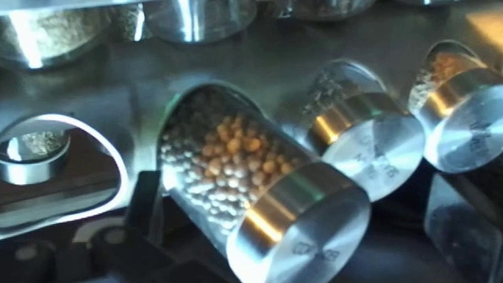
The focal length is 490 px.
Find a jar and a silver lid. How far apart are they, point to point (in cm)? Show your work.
Jar: pixel (275, 207), depth ≈ 12.9 cm
Silver lid: pixel (305, 227), depth ≈ 12.8 cm
Gap in the image plane ≈ 0.9 cm
Depth gap = 12.9 - 12.8 = 0.1 cm
Distance = √(gap in the image plane² + depth gap²) = √(0.9² + 0.1²) = 0.9 cm
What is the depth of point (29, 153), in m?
0.159
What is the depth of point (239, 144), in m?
0.143
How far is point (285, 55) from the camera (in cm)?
17.2
